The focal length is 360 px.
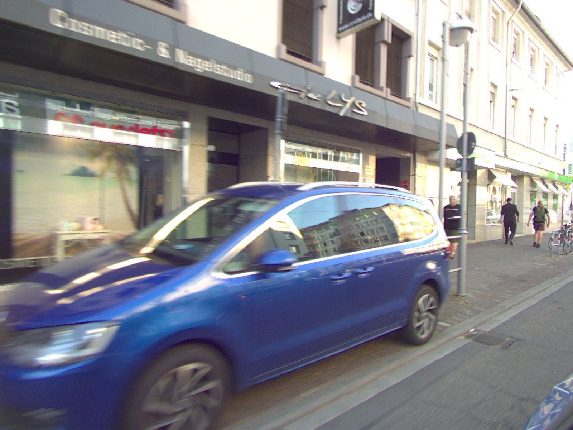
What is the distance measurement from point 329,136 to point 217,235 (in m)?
6.65

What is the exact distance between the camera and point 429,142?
10.1 m

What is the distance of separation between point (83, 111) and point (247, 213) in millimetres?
4494

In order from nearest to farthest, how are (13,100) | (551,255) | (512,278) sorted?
1. (13,100)
2. (512,278)
3. (551,255)

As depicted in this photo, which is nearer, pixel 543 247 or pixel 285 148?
pixel 285 148

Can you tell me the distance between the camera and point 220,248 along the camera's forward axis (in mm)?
4134

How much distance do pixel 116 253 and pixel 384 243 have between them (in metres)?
2.35

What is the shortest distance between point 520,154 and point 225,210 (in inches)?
799

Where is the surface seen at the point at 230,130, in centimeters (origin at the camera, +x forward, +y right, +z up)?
(824, -131, 189)

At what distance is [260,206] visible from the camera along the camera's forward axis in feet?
9.74

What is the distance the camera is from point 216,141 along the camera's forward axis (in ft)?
31.1

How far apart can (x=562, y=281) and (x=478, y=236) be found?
7.93 m

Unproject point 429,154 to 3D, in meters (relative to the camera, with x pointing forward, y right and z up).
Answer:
(12.25, 4.90, 1.98)

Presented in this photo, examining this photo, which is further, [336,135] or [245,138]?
[336,135]

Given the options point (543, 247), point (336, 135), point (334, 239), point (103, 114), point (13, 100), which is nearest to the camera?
point (334, 239)

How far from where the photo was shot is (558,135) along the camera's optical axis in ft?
80.7

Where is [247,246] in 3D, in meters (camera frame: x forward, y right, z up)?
(4.25, -0.47, -0.36)

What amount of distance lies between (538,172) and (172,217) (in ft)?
73.5

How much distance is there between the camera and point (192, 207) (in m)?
3.55

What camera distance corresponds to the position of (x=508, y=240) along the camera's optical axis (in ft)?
50.1

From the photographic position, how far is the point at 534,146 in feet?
66.8

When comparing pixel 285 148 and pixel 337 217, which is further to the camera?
pixel 285 148

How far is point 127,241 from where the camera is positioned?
129 inches
